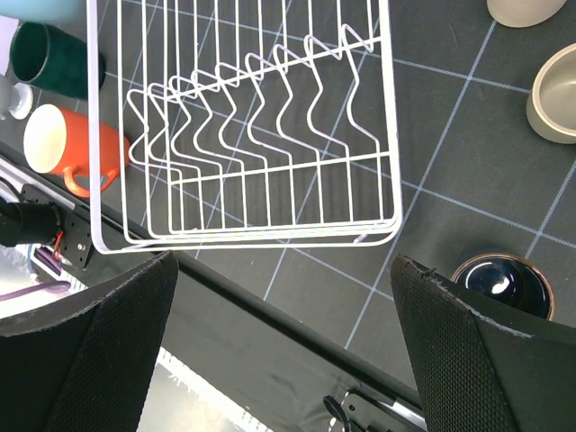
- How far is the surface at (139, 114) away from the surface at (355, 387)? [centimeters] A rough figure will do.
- approximately 43 centimeters
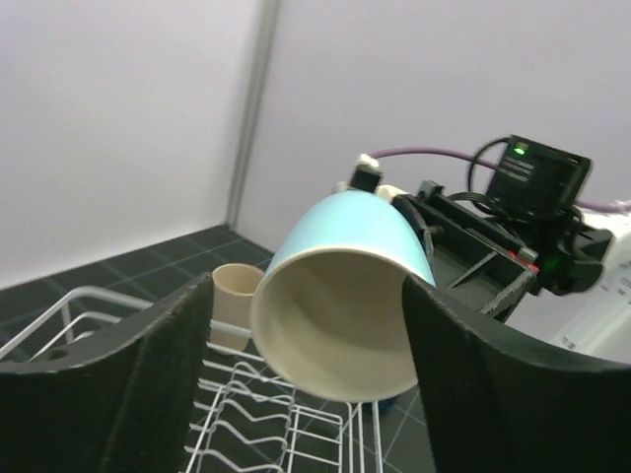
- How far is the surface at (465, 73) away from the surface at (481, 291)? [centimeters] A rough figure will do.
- approximately 65 centimeters
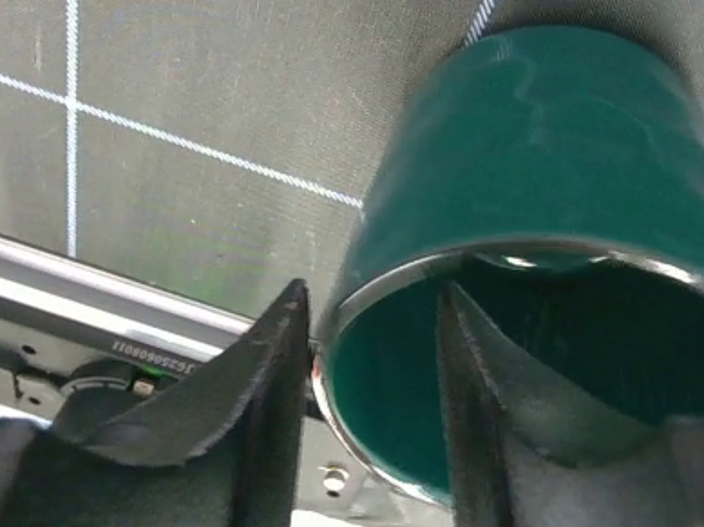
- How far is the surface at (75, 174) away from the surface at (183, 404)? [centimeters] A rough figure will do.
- approximately 17 centimeters
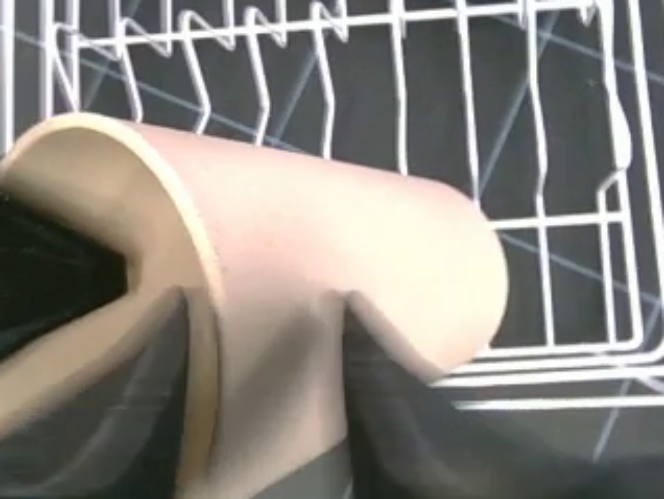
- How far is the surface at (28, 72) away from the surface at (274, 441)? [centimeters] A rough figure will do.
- approximately 36 centimeters
